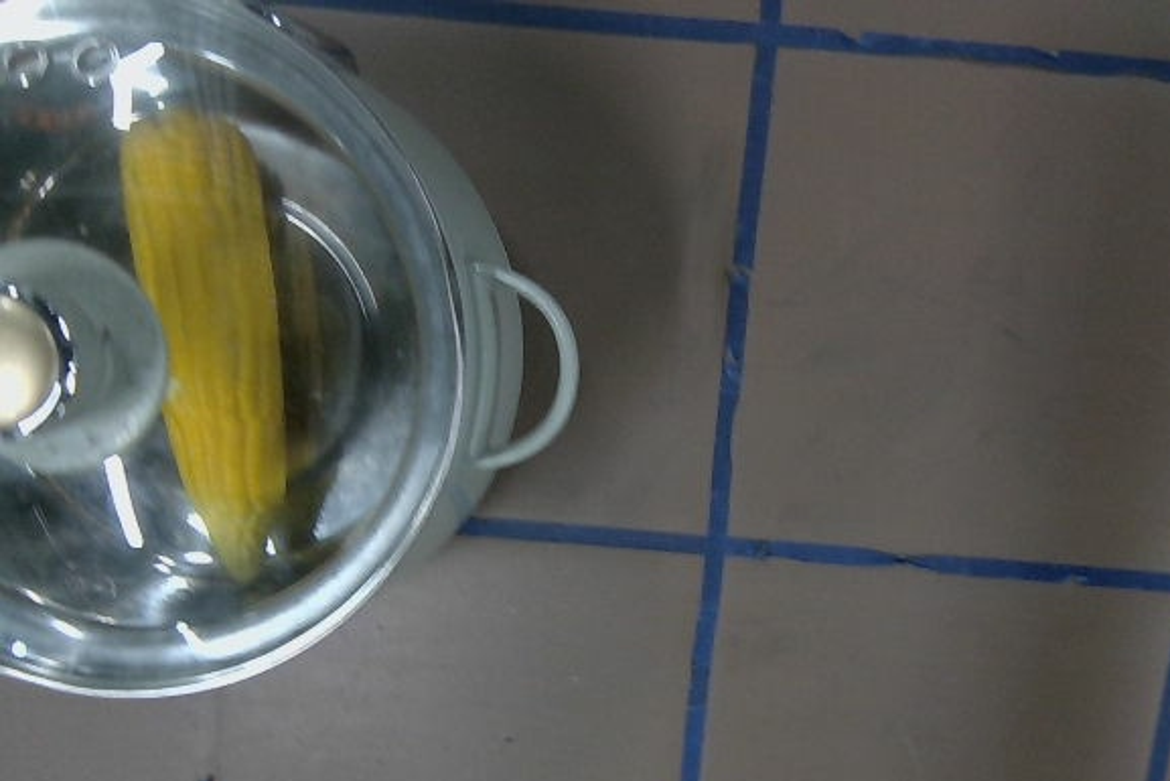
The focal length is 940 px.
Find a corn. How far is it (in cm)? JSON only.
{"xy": [191, 181], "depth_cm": 34.2}
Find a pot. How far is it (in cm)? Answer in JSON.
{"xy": [264, 293], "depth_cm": 36.4}
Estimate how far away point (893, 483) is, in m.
0.454
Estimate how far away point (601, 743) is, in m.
0.474
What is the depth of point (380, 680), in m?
0.469
